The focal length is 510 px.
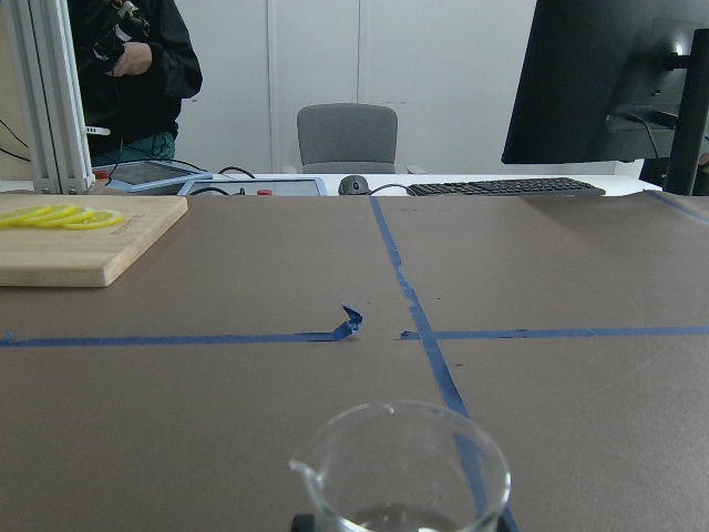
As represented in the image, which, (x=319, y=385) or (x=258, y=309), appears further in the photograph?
(x=258, y=309)

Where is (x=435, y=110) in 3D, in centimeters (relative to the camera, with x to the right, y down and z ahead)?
(40.0, -76.9, 255.8)

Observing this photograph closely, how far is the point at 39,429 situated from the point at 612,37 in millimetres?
828

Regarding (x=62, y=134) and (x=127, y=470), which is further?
(x=62, y=134)

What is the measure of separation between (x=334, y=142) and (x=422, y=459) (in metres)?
2.08

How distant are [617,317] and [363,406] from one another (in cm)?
22.0

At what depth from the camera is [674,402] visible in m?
0.28

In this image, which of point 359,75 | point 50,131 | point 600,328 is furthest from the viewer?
point 359,75

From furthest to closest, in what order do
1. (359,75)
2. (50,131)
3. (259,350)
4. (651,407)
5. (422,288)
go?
(359,75), (50,131), (422,288), (259,350), (651,407)

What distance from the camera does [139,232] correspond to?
19.09 inches

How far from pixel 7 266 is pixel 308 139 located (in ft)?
6.17

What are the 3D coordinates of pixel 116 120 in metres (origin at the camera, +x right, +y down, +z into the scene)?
(-0.702, -0.423, 1.504)

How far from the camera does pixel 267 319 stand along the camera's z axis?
361 mm

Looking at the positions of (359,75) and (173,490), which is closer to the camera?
(173,490)

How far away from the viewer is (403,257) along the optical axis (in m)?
0.49

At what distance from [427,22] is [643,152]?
181.1 cm

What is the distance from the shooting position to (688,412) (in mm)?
271

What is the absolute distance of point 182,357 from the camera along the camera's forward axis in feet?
1.02

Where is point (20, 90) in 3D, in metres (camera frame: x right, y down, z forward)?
(-0.399, -0.207, 0.607)

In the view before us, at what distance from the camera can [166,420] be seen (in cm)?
25.7

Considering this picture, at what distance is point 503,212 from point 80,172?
1.757 ft

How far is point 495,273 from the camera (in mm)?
452

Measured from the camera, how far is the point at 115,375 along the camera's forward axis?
0.29 metres
